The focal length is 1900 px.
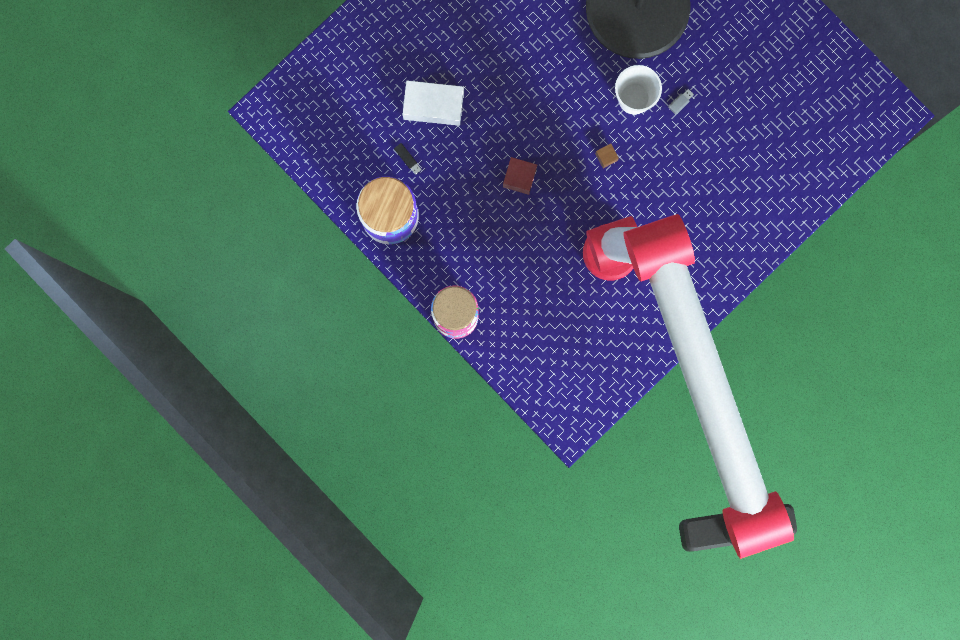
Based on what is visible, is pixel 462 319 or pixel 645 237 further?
pixel 462 319

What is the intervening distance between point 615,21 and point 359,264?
89.9 centimetres

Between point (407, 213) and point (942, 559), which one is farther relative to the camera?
point (942, 559)

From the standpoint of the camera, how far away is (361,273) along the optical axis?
11.722ft

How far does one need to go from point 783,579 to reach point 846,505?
0.596ft

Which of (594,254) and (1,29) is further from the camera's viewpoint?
(1,29)

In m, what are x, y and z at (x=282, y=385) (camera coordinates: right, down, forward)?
(-0.371, 0.123, 3.557)

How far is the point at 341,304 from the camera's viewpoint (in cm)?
356.8

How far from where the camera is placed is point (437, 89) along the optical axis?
2.83m

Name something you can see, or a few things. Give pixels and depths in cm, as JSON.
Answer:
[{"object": "USB stick", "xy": [680, 102], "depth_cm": 286.5}]

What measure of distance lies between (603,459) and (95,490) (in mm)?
951

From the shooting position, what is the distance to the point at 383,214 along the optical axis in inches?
107.26

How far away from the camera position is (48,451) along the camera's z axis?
3547 millimetres

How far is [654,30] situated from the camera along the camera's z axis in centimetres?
286.5

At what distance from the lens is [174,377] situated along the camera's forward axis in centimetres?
290.7

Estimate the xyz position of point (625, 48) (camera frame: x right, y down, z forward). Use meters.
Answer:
(0.220, -0.410, 2.863)

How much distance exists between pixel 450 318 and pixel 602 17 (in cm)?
53.7

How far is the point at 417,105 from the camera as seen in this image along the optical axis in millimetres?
2831
